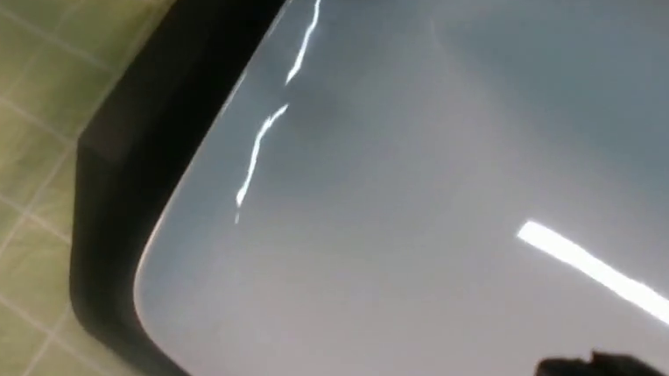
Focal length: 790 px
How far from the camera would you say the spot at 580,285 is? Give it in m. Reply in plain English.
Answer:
Close to 0.324 metres.
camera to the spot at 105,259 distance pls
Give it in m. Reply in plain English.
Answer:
0.362 metres.
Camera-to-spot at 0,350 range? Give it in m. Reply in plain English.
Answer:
Roughly 0.362 metres from the viewpoint.
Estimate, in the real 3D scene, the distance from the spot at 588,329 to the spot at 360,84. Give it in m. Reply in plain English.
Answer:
0.143 metres
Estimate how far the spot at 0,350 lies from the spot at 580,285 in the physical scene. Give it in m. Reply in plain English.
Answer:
It's about 0.259 metres.
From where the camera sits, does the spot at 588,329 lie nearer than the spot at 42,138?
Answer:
yes
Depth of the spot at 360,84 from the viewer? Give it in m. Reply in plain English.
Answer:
Somewhere near 0.364 metres.
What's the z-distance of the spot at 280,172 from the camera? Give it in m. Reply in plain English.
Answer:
Estimated at 0.360 metres.
